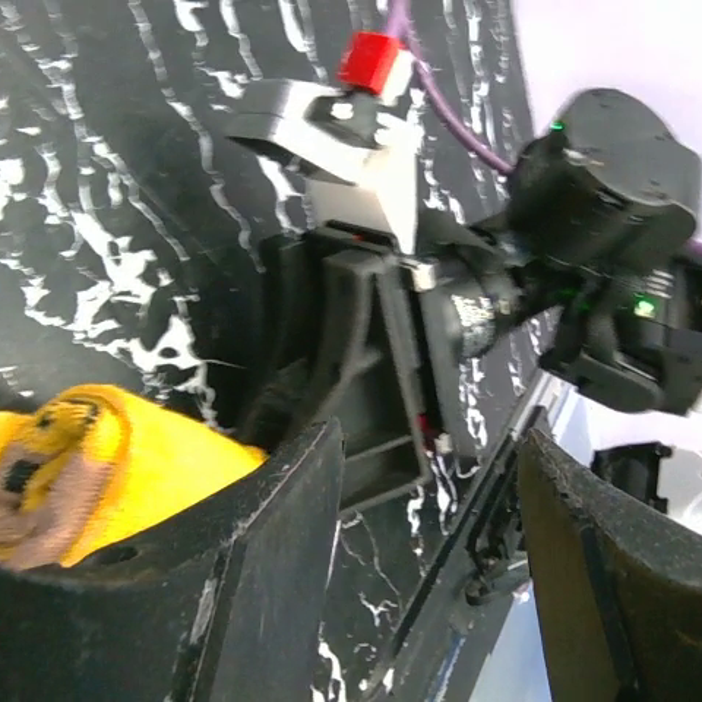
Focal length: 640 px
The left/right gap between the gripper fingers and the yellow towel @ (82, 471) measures 9 centimetres left.
